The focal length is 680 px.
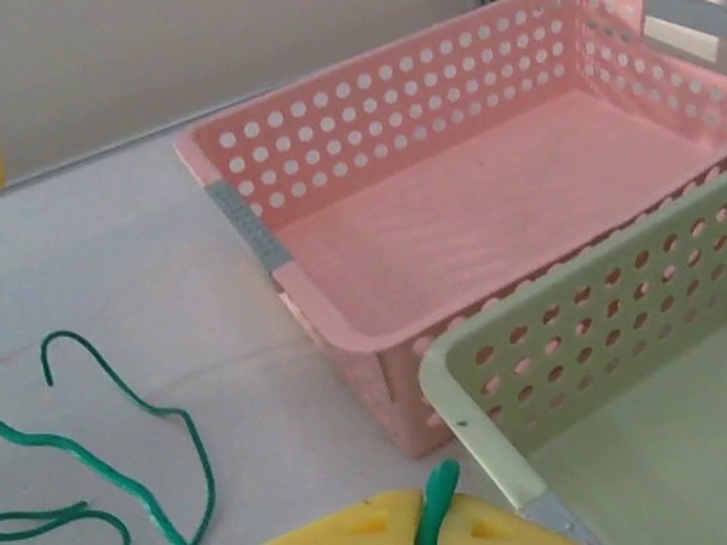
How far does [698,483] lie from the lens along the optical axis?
245mm

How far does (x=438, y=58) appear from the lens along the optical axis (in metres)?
0.423

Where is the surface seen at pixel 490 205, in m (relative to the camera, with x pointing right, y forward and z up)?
(0.076, 0.402, 0.040)

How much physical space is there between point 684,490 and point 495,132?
283 mm

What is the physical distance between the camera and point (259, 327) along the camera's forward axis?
1.203 feet

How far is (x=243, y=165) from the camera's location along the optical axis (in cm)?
39.3

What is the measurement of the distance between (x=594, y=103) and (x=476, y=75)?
9.2 centimetres

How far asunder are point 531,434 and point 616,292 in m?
0.066

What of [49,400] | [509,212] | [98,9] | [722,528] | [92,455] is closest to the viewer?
[722,528]

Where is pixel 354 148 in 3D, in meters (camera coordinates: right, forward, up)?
(-0.005, 0.424, 0.076)

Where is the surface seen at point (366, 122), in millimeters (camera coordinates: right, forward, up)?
(3, 420, 92)

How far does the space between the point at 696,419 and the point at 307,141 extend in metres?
0.258

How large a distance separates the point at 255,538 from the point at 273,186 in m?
0.207

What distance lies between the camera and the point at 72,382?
1.198 ft

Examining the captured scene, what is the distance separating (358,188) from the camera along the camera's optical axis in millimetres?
437

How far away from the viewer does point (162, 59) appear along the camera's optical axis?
2.087 feet

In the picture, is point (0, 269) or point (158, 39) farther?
point (158, 39)

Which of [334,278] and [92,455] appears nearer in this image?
[92,455]

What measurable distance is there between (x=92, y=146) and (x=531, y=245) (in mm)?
455

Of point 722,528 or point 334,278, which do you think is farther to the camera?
point 334,278

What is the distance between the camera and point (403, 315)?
1.142 ft

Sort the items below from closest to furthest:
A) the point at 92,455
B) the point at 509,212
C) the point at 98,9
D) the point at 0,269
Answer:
the point at 92,455, the point at 509,212, the point at 0,269, the point at 98,9

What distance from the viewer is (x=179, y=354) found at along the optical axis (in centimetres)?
36.4
